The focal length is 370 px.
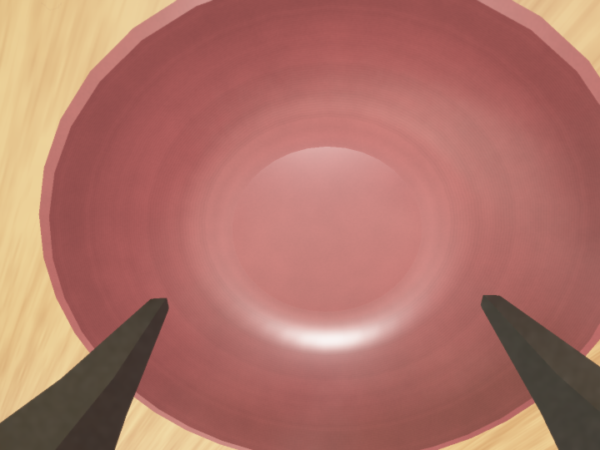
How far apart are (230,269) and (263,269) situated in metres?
0.015

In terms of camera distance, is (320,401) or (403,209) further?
(320,401)

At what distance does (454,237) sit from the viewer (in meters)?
0.154

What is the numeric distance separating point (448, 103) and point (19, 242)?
0.191 m

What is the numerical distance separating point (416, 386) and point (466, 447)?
9.9 cm

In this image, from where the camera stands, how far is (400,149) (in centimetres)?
13.9

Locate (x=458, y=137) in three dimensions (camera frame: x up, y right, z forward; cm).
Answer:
(3.0, 5.4, 12.8)

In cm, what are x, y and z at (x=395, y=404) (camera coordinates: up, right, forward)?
(-8.2, 4.4, 17.0)

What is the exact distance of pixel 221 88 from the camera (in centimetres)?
11.7

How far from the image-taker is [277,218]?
15.6cm

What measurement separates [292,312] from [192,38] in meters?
0.124

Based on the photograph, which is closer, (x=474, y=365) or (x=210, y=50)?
(x=210, y=50)

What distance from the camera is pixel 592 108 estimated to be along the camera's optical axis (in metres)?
0.094

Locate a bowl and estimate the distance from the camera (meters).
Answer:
[330, 213], 0.154 meters

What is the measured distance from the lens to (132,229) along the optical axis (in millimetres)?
140

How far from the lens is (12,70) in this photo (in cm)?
13.6

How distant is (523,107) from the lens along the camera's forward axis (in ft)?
0.350

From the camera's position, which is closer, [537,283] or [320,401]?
[537,283]
